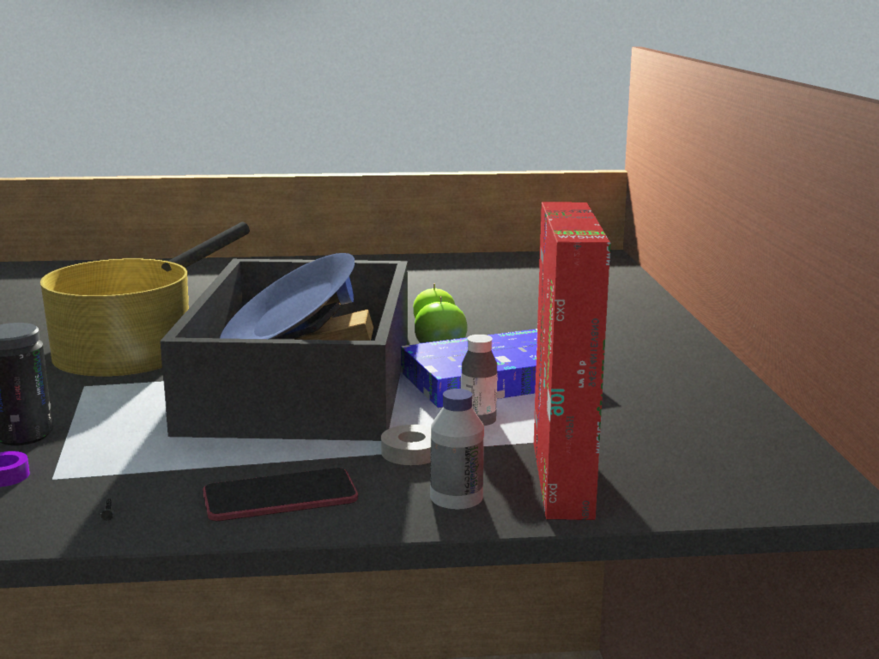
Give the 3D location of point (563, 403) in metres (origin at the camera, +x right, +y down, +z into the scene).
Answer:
(0.120, 0.072, 1.037)

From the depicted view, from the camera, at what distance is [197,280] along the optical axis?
1924 millimetres

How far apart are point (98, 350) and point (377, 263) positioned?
1.346ft

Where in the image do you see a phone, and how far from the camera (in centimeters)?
(278, 493), 111.1 centimeters

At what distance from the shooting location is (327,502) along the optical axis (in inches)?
43.25

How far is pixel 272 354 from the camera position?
122.9 cm

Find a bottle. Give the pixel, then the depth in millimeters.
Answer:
(457, 452), 1078 millimeters

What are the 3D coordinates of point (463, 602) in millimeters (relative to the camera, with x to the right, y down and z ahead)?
(54, 608, 2375)

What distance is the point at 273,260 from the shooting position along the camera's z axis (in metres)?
1.582

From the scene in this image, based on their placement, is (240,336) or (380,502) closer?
(380,502)

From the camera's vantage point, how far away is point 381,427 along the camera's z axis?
125.2cm

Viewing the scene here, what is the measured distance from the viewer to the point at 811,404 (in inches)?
51.24

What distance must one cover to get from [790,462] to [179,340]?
71.0 cm

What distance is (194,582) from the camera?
2.296 meters

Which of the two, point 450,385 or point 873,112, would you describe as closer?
point 873,112

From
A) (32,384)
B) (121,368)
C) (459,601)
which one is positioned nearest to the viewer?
(32,384)

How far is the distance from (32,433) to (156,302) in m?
0.284

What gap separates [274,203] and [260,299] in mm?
664

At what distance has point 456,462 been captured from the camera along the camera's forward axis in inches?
42.57
